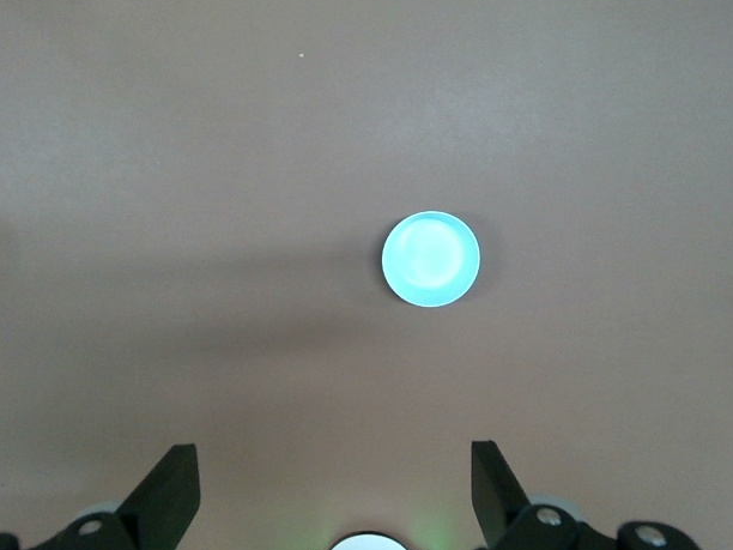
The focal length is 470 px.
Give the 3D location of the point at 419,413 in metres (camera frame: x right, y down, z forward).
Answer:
(0.077, 0.201, 0.665)

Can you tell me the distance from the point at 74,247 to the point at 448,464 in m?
0.62

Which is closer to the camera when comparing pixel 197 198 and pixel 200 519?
pixel 197 198

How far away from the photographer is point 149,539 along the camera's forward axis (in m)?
0.12

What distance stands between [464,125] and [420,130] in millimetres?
54

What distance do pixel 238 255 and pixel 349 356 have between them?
0.675 feet

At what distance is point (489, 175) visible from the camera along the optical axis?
59.2 cm

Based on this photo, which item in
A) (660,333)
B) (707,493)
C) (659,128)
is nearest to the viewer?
(659,128)

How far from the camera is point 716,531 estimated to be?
0.68 meters

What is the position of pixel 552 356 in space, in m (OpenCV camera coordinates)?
(0.258, 0.113, 0.638)

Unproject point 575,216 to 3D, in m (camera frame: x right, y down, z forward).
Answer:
(0.270, -0.076, 0.597)

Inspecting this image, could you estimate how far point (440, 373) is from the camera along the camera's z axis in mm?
651

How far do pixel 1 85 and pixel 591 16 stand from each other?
738 mm

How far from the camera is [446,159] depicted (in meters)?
0.59

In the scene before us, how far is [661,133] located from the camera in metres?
0.57

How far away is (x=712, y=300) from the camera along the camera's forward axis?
0.61 metres

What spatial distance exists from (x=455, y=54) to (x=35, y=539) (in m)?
0.97

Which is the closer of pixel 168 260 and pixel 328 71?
pixel 328 71

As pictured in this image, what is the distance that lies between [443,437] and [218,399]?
0.33 meters

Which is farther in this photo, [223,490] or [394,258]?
[223,490]

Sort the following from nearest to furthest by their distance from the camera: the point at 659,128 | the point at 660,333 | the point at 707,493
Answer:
the point at 659,128, the point at 660,333, the point at 707,493

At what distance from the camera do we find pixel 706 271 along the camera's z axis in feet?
1.98

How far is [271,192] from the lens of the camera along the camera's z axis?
0.61 metres
